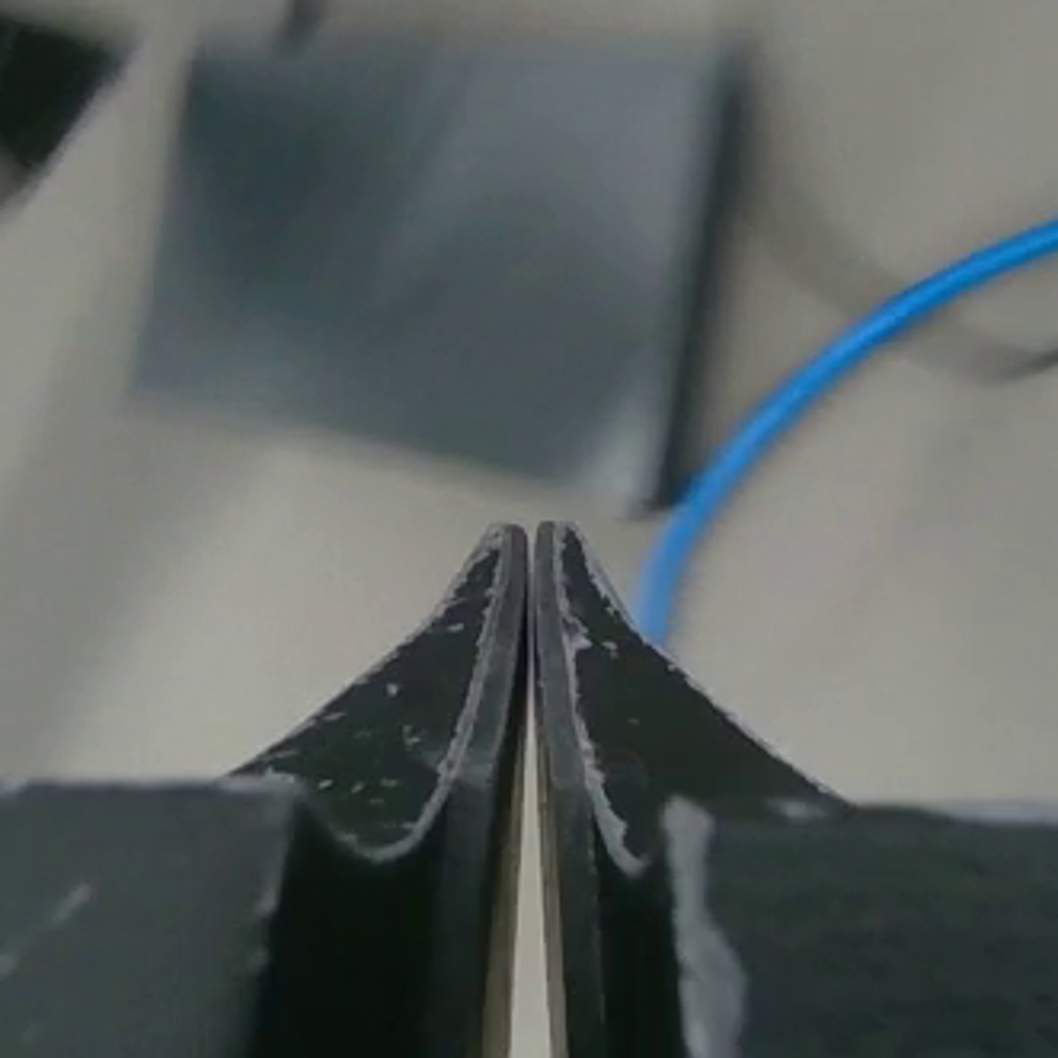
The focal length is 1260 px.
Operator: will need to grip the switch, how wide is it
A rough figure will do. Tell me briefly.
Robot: About 10 centimetres.
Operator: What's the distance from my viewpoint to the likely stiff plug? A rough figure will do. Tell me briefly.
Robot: Roughly 27 centimetres.
